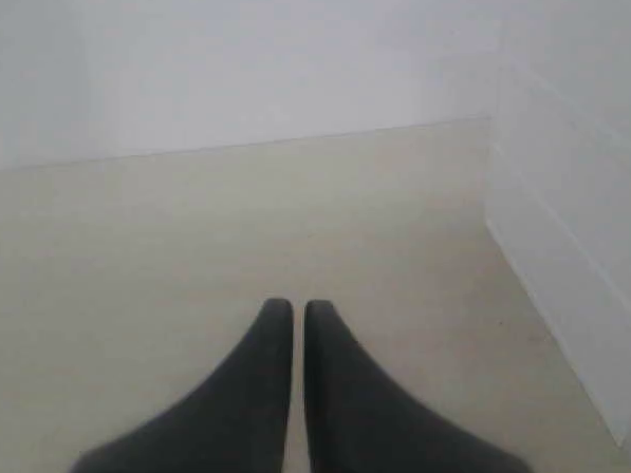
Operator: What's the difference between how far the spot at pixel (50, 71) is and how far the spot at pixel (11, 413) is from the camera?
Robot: 0.242 meters.
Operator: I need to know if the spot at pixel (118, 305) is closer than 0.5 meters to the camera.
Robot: Yes.
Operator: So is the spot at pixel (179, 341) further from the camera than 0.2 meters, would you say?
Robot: Yes.
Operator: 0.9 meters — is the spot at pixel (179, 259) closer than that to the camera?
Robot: Yes.
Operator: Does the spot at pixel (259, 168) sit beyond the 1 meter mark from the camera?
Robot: No.
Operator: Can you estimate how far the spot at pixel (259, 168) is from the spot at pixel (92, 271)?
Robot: 0.216 meters.
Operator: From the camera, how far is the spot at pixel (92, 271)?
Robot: 0.444 meters.
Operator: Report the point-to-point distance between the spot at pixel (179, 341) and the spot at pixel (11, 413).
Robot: 0.107 meters.
